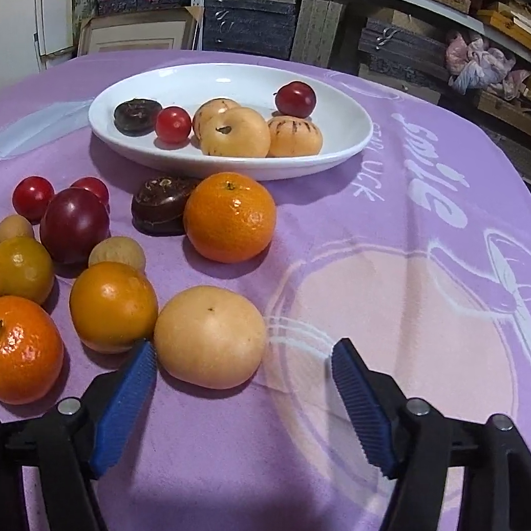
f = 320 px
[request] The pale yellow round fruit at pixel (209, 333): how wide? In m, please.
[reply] Just about 0.043 meters.
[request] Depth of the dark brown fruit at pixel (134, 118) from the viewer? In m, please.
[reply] 0.232 meters or so.
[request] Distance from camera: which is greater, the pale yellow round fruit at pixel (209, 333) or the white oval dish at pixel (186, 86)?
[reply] The farther one is the white oval dish.
